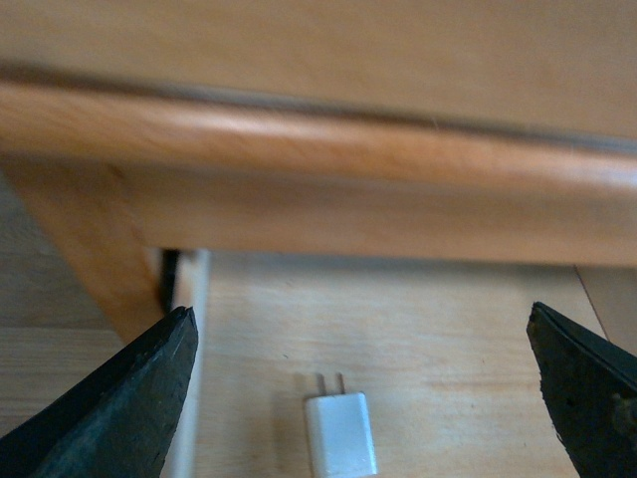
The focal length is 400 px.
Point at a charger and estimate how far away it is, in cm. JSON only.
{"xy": [340, 434], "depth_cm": 25.0}
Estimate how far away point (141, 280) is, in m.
0.21
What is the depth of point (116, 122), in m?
0.10
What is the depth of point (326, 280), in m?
0.32
